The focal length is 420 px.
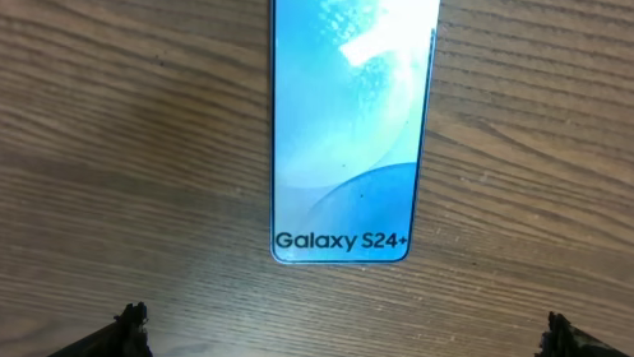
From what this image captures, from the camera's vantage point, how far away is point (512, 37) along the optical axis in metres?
0.20

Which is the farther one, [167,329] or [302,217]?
[167,329]

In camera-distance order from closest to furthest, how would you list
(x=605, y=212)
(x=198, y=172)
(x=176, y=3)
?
(x=176, y=3) → (x=198, y=172) → (x=605, y=212)

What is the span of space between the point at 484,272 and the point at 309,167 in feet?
0.41

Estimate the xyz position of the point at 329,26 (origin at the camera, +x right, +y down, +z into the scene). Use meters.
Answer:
(0.006, -0.068, 0.189)

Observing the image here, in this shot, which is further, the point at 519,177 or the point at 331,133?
the point at 519,177

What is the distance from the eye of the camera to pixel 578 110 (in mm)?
214

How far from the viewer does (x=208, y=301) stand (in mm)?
234

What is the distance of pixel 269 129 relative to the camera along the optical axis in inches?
8.21

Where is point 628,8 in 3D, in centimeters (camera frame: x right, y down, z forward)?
(15.8, -8.7, 20.1)

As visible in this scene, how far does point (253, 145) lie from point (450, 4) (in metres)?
0.12

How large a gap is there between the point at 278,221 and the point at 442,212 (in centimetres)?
9.0

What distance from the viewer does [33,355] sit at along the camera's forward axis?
0.780ft

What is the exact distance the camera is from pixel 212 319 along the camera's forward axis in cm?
23.8

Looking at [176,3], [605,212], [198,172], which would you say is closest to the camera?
[176,3]

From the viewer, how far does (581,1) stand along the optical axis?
0.20m

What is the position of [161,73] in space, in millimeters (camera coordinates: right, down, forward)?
(-71, -48, 199)

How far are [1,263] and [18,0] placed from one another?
0.13 m

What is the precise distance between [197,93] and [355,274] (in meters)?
0.13

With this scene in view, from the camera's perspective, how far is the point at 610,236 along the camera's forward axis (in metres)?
0.24

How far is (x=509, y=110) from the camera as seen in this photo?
0.21 meters

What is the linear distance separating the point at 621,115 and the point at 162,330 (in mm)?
284
